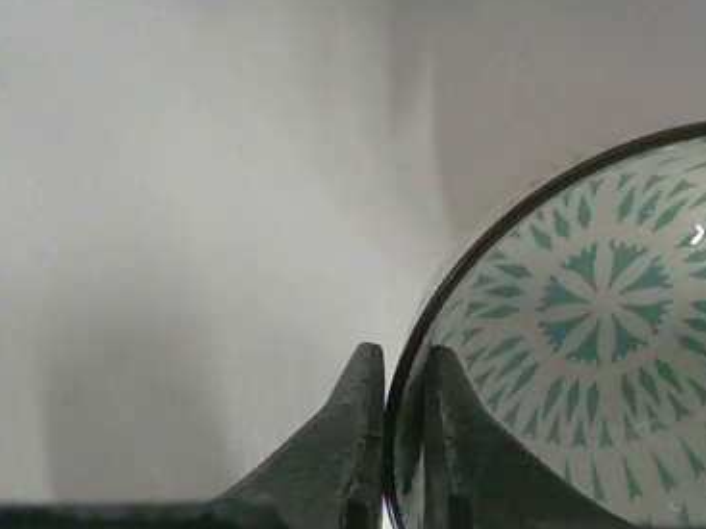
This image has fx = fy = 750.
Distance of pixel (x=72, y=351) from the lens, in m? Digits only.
0.200
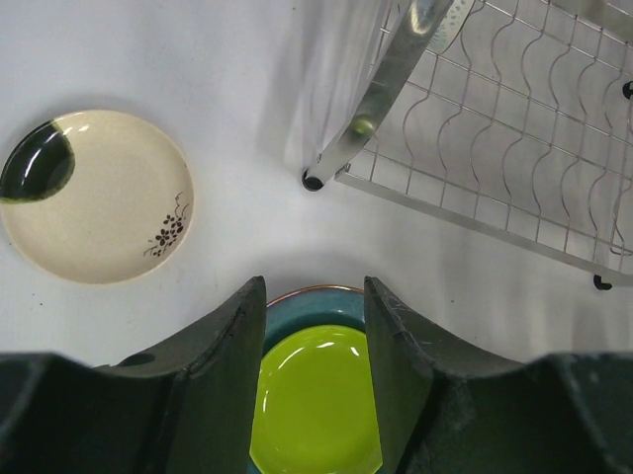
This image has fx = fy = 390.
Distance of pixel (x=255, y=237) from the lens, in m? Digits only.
0.373
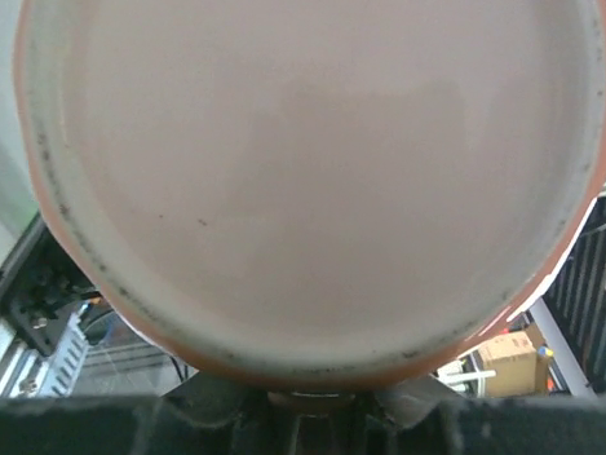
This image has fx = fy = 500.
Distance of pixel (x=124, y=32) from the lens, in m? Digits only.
0.066
